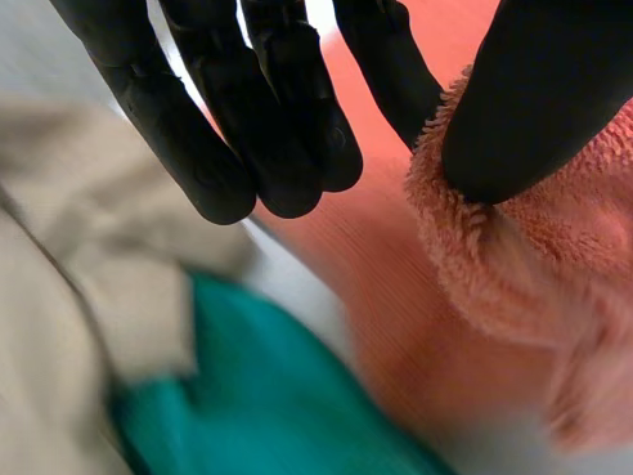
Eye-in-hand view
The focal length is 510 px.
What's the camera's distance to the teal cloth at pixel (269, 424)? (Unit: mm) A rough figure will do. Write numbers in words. Two hundred nine millimetres.
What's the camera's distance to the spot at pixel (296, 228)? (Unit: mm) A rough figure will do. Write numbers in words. Two hundred forty-nine millimetres.
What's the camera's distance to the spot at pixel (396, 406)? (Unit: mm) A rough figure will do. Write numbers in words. Two hundred seventeen millimetres.
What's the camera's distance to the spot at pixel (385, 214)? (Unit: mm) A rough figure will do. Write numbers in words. Two hundred thirty-nine millimetres.
